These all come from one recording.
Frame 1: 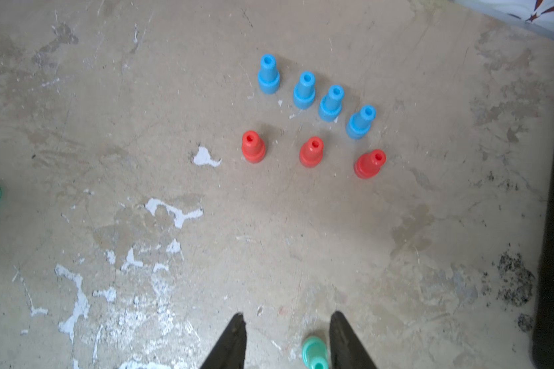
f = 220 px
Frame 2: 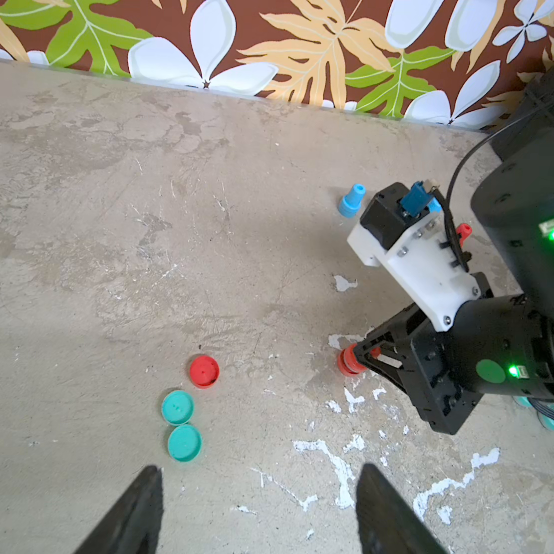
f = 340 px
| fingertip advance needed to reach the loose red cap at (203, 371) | 17 cm |
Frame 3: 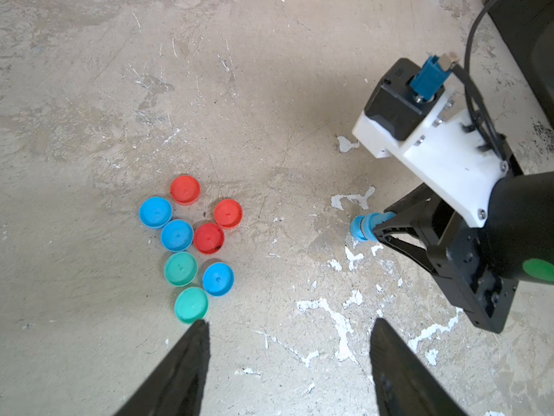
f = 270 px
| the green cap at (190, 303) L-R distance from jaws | left by 8 cm |
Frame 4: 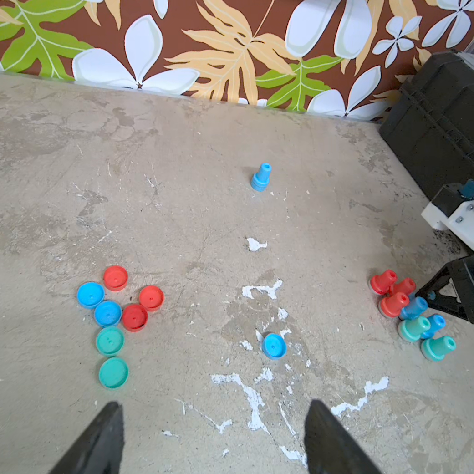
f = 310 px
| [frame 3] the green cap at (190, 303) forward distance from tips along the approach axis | 9 cm |
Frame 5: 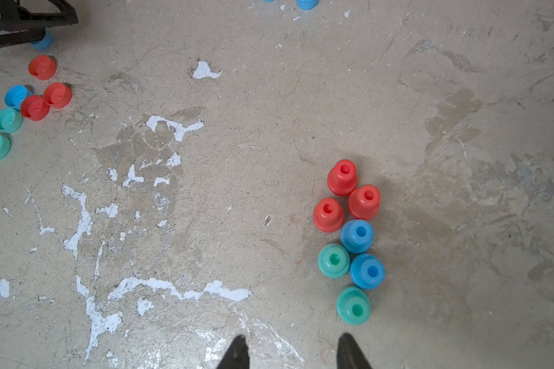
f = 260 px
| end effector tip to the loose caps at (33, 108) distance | 37 cm |
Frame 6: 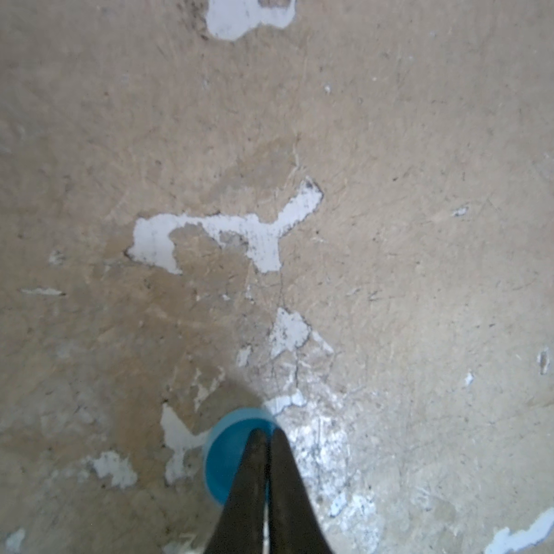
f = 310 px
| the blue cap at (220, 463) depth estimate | 9 cm |
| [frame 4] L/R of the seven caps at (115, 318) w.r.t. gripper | left |
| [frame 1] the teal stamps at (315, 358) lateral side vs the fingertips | right |
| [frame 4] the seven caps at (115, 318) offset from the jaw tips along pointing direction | 19 cm |
